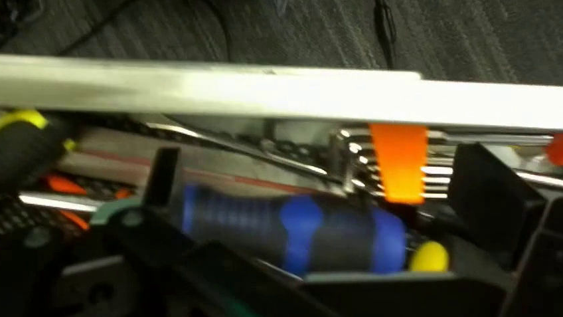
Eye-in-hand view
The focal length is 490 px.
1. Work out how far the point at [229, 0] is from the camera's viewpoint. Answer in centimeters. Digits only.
109.8
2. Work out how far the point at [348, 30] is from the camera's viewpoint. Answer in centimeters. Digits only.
109.2
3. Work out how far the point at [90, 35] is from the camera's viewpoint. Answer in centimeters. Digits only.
111.1
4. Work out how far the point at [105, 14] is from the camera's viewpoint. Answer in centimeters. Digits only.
111.0
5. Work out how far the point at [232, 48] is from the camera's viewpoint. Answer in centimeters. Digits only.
110.4
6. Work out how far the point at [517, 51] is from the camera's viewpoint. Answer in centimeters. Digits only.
107.0
